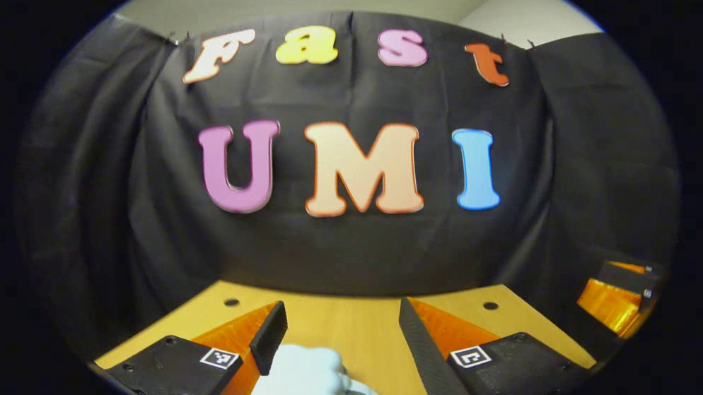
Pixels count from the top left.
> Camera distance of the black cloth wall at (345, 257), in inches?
26.3
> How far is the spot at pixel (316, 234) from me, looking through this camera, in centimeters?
65.9
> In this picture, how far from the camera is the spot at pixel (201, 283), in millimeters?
714
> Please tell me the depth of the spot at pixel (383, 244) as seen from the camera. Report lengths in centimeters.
66.0
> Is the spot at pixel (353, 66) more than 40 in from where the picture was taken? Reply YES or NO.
NO
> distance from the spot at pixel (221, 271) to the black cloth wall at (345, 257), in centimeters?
49.1
